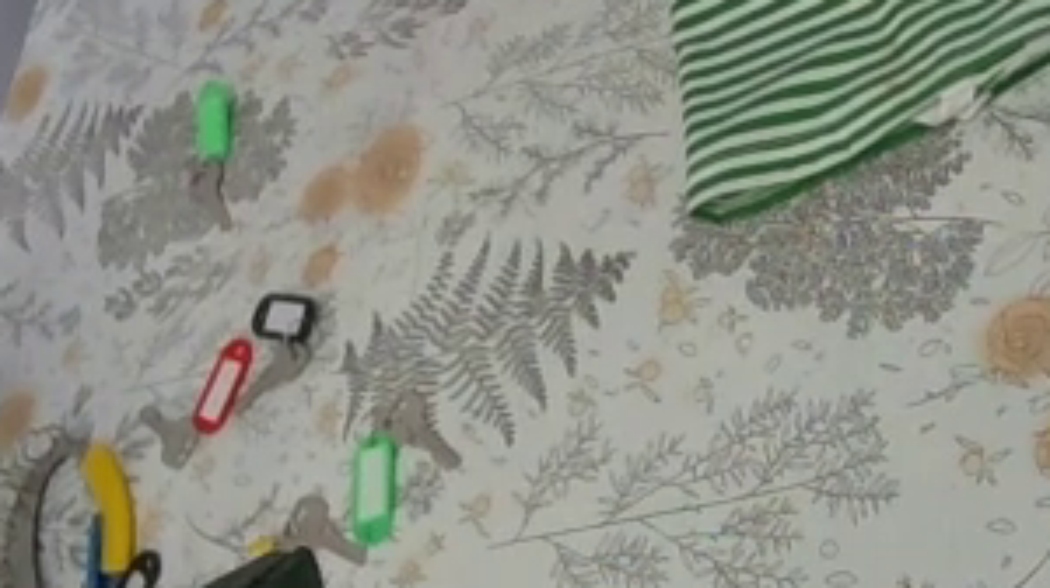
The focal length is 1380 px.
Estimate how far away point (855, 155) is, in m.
0.486
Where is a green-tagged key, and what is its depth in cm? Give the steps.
Pixel: (379, 456)
Edges: (376, 435), (376, 544)
Size in the image = 544 - 435 = 109 px
Real size ≈ 4.6 cm
Depth = focal length · real size / size in the image = 1380 · 4.6 / 109 = 58.2 cm
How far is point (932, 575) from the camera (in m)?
0.427
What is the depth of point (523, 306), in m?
0.558
